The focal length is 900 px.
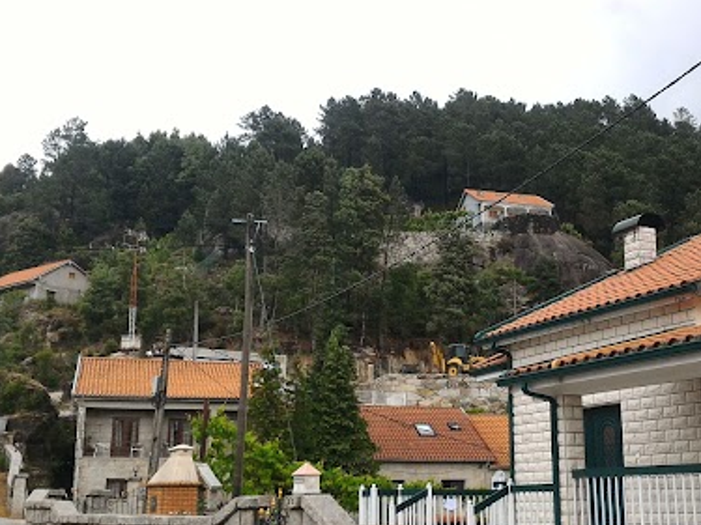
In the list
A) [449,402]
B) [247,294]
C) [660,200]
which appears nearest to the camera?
[247,294]

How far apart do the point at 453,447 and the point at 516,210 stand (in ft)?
156

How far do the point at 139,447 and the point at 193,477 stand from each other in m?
20.3

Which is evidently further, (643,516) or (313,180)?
(313,180)

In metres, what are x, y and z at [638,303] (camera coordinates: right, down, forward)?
(3.85, 0.55, 11.77)

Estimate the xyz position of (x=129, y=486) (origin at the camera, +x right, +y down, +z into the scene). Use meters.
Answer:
(-8.54, 8.74, 35.77)

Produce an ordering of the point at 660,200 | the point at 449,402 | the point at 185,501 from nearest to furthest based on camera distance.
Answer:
the point at 185,501 → the point at 449,402 → the point at 660,200

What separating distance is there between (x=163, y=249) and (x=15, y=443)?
3637cm

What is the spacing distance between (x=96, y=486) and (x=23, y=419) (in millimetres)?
8806

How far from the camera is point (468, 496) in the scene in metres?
11.2

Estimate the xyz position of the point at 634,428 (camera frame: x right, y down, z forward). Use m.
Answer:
(3.84, 2.25, 11.85)

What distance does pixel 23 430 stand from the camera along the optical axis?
43650 mm

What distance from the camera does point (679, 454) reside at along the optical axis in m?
11.0

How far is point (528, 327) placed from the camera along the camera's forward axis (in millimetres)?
13609

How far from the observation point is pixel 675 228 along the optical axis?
71132 mm

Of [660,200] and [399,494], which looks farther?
[660,200]

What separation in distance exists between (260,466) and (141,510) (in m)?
4.34

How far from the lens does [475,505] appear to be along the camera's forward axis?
11857mm

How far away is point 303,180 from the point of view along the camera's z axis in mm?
79083

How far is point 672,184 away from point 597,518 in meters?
73.6

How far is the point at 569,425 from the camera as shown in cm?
1073

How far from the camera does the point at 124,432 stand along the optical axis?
38.3 m

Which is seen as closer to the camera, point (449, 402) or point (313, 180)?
point (449, 402)
